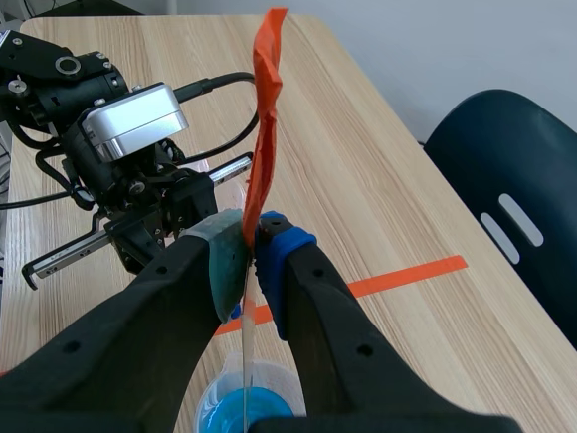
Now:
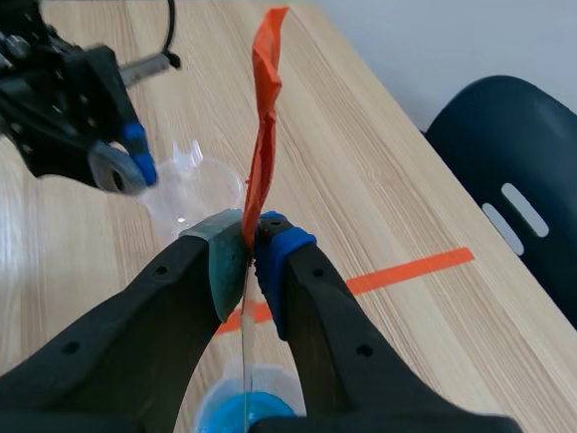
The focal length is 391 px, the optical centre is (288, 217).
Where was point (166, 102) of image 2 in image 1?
hidden
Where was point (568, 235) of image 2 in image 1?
[562, 244]
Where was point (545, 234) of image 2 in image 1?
[540, 243]
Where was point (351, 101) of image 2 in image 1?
[352, 113]
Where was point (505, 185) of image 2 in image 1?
[502, 196]
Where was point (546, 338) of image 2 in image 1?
[535, 344]
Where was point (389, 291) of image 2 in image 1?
[384, 296]
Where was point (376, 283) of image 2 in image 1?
[371, 288]
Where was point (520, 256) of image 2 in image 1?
[515, 264]
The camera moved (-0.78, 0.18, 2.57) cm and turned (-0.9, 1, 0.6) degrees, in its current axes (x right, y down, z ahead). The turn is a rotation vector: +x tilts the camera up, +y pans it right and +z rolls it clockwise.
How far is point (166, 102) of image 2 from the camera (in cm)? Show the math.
Match in image 1: hidden, so can't triangulate
Depth ≈ 58.2 cm
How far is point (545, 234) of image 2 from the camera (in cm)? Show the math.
Match in image 1: (540, 243)
Lens distortion: small
Corrected for the turn = (540, 243) rotated by (0.9, -1, -0.6) degrees = (530, 234)
Parallax in x = 530 - 545 = -15 px
Pixels from centre = 530 - 288 = 242 px
Depth = (focal length · move right - pixels from centre · move ahead) / parallax = (391 · (-0.78) - 242 · 2.57) / (-15) = (-304.98 - 621.94) / (-15) = -926.92 / (-15) = 61.8 cm
